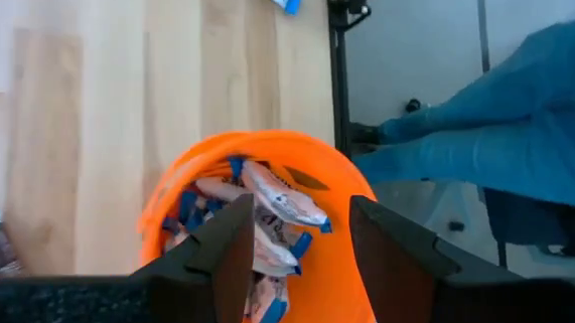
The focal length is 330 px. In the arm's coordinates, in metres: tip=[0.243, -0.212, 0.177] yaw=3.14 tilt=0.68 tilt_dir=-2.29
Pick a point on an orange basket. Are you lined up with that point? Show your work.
Orange basket: at (327, 298)
Spot straight below the gripper: (190, 204)
Offset right in the image ≈ 0.083 m
Offset up in the image ≈ -0.064 m
Image right, in the arm's axes = (cos(yaw), sin(yaw)) = (cos(3.14), sin(3.14)) = (-1.000, 0.002)
Image up, in the arm's axes = (-sin(yaw), cos(yaw)) = (-0.002, -1.000)
Move = offset right · image right + offset up · image up = 0.083 · (-1.000, 0.002) + (-0.064) · (-0.002, -1.000) = (-0.083, 0.064) m
New position = tip + move = (0.243, -0.212) + (-0.083, 0.064) = (0.160, -0.148) m
Distance to move = √((-0.083)² + 0.064²) = 0.105 m
Lined up (within 0.02 m)? 0.105 ≥ 0.02, so no
